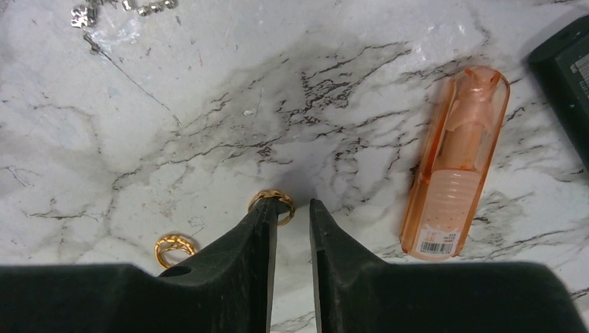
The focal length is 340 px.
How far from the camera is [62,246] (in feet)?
0.567

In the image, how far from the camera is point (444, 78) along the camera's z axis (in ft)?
0.392

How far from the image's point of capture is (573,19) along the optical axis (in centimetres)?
10.7

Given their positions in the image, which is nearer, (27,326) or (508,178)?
(27,326)

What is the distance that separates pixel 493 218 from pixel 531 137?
42 mm

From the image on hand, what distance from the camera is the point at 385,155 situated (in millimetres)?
137

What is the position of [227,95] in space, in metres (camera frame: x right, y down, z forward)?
(-0.025, -0.027, 0.126)

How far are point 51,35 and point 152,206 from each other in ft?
0.255

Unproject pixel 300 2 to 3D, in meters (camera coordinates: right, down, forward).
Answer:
(0.002, -0.054, 0.108)

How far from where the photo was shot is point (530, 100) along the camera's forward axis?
0.122 m

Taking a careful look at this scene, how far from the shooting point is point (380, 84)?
12.1 centimetres

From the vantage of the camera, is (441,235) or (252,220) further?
(441,235)

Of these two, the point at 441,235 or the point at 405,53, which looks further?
the point at 441,235

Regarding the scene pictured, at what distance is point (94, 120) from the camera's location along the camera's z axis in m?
0.135

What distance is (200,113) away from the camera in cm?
13.1

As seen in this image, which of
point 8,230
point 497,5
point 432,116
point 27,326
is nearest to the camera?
point 27,326

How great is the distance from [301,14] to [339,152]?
0.055m

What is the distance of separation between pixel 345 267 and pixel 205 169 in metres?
0.088

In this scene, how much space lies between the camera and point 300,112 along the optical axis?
129 millimetres

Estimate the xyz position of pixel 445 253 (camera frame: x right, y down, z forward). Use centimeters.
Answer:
(6.7, 3.9, 14.5)

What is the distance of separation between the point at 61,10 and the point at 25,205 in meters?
0.097

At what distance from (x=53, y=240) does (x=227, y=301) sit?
0.513 ft

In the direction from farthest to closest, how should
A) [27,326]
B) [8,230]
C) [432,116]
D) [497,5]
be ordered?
[8,230]
[432,116]
[497,5]
[27,326]
